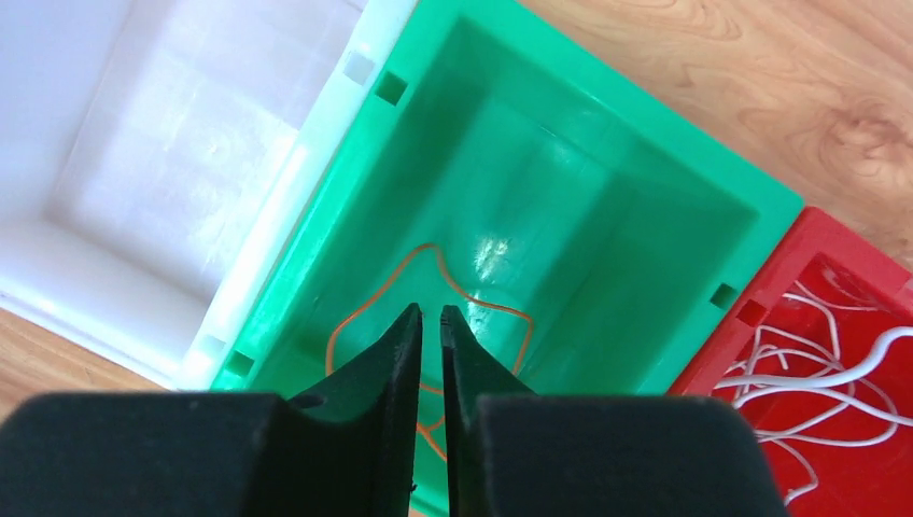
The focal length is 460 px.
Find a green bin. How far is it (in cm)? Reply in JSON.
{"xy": [606, 225], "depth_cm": 20.5}
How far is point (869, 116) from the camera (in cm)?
20.2
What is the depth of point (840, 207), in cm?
21.1
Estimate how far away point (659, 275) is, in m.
0.156
